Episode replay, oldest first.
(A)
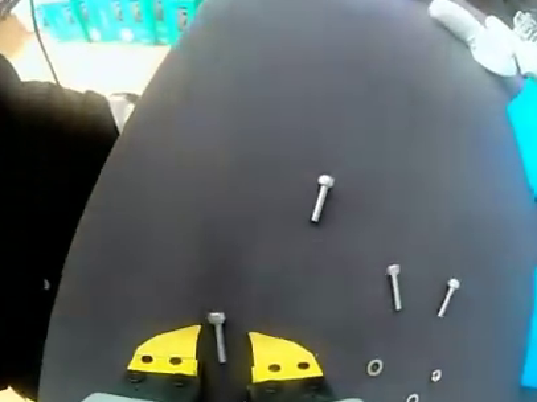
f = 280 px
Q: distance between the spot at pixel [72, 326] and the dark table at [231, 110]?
Approx. 15.2 centimetres.
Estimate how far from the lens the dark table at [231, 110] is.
Approx. 15.9 centimetres.
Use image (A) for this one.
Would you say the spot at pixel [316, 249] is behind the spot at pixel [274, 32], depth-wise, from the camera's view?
No.
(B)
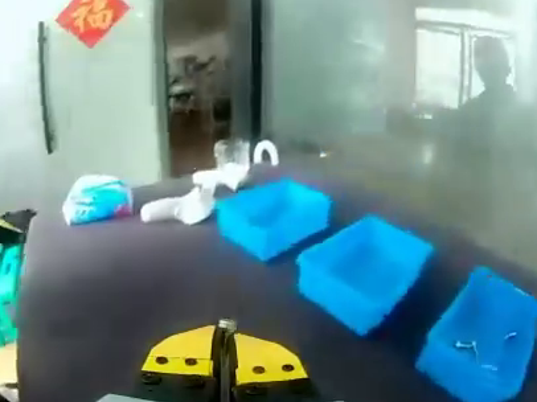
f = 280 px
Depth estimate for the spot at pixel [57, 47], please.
Approx. 105.5 centimetres.
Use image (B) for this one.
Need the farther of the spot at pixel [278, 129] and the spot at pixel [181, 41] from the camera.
The spot at pixel [181, 41].
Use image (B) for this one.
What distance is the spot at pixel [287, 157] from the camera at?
Approx. 84.3 centimetres.
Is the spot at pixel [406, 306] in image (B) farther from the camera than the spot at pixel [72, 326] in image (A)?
Yes.
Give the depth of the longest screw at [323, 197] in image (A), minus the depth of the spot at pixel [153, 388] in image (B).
8.7 centimetres.
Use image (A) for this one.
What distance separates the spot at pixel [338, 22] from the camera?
Approx. 20.7 centimetres.
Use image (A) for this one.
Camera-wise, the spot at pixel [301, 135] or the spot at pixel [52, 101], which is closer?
The spot at pixel [301, 135].
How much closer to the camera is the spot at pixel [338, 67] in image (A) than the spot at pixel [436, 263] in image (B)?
20.5 centimetres.
